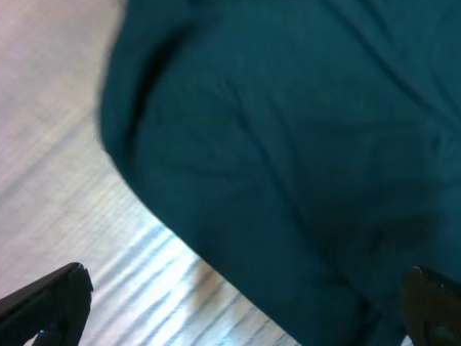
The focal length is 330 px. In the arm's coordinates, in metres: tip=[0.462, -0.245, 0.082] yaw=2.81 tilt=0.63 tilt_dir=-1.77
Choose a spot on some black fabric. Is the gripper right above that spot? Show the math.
Black fabric: at (337, 112)
Going straight down, the gripper lands at: (260, 256)
Offset right in the picture ~ 0.043 m
Offset up in the picture ~ 0.080 m
Picture right, in the arm's axes = (cos(yaw), sin(yaw)) = (cos(2.81), sin(2.81)) = (-0.946, 0.326)
Picture up, in the arm's axes = (-sin(yaw), cos(yaw)) = (-0.326, -0.946)
Move = offset right * picture right + offset up * picture up = 0.043 * (-0.946, 0.326) + 0.080 * (-0.326, -0.946) = (-0.067, -0.062) m
New position = tip + move = (0.462, -0.245) + (-0.067, -0.062) = (0.395, -0.307) m
Distance to move = sqrt((-0.067)**2 + (-0.062)**2) = 0.091 m
Lined up (within 0.02 m)? 0.091 >= 0.02, so no
